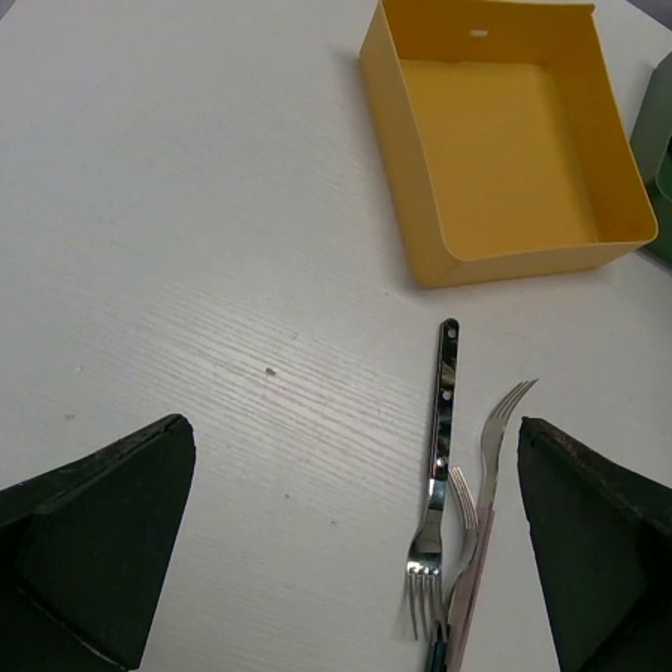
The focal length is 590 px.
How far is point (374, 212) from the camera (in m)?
0.429
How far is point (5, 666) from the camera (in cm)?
7.6
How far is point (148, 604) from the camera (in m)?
0.122
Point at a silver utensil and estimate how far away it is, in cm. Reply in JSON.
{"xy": [423, 566], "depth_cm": 37.9}
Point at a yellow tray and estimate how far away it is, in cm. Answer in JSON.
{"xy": [515, 179], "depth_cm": 47.4}
